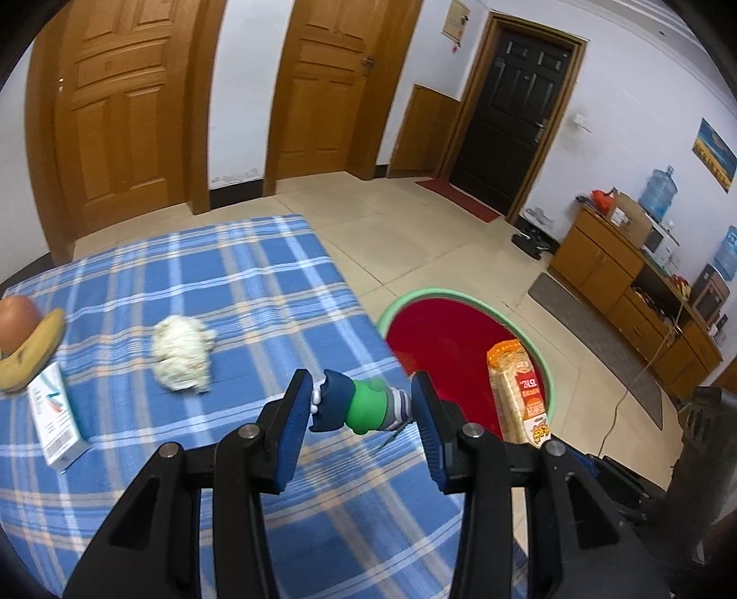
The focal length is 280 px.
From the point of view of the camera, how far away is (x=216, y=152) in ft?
3.89

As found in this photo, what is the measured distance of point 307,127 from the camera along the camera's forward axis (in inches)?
66.11

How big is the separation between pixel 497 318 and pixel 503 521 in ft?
1.27

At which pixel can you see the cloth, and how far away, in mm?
[230, 276], 287 mm

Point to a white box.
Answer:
(55, 414)

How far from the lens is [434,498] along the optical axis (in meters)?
0.17

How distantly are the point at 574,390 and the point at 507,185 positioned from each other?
204.1 cm

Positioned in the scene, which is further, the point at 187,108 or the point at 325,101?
the point at 325,101

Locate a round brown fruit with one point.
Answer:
(16,322)

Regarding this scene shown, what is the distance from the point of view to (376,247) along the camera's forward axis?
1462mm

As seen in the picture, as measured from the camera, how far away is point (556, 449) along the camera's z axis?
61mm

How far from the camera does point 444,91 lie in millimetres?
1961

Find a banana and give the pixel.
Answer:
(32, 355)

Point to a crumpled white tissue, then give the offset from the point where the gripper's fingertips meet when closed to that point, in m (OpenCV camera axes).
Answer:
[182,355], offset (-0.132, 0.002, 0.042)

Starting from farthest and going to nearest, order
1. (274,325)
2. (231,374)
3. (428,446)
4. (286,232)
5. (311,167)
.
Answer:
1. (311,167)
2. (286,232)
3. (274,325)
4. (231,374)
5. (428,446)

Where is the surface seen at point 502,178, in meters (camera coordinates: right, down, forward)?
(1.330, -1.220, 2.312)

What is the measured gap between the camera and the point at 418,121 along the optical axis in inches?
80.10

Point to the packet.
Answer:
[518,391]

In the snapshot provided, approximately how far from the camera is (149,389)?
0.18m

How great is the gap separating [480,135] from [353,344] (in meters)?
2.90

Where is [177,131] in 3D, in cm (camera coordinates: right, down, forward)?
(-102.5, -94.6, 107.5)

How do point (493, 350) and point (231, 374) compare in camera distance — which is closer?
point (493, 350)

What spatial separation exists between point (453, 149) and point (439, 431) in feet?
9.93
